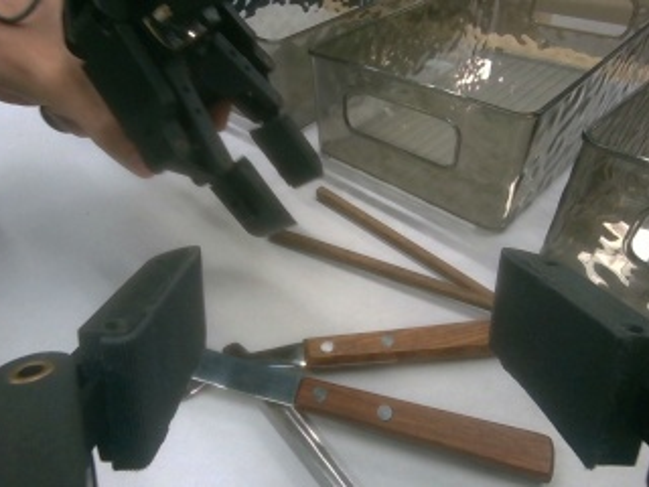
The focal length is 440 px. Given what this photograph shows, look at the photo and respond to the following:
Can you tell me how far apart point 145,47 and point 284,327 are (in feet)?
0.456

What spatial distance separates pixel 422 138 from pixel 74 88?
0.239 meters

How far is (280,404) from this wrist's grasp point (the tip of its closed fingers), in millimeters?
98

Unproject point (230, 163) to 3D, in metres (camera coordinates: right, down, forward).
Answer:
(-0.041, -0.035, 0.192)

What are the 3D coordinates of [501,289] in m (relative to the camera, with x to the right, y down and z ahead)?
(0.038, 0.010, 0.097)

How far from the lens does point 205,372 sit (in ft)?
0.629

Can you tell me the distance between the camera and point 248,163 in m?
0.198

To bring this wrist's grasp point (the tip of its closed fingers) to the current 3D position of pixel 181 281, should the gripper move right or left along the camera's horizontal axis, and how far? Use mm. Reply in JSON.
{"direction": "left", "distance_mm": 33}

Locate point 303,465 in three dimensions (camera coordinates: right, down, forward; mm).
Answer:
(-8, 87, 172)

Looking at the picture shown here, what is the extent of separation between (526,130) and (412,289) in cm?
9.5

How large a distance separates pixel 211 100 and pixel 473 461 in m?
0.204

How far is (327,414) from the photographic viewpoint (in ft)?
0.584

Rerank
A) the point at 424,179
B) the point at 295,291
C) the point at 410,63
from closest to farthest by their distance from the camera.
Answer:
the point at 295,291 → the point at 424,179 → the point at 410,63

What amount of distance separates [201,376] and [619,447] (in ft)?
0.518

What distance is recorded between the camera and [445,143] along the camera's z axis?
1.105 ft

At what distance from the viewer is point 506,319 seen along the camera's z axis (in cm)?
9.6

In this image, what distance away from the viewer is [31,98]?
201 millimetres

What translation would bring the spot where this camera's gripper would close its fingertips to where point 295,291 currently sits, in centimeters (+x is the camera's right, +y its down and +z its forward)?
(-2.1, 1.9, 12.6)

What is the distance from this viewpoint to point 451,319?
21.9cm

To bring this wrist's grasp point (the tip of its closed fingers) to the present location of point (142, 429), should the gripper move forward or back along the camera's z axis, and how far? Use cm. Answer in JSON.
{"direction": "back", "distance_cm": 4.2}

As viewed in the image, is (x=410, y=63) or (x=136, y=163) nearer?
(x=136, y=163)

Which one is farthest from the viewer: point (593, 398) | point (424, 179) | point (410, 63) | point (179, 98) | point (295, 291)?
point (410, 63)

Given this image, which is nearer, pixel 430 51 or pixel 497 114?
pixel 497 114

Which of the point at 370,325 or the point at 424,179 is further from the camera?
the point at 424,179

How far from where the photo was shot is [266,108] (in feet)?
0.755

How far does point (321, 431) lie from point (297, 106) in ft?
0.808

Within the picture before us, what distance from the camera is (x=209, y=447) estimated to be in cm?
17.9
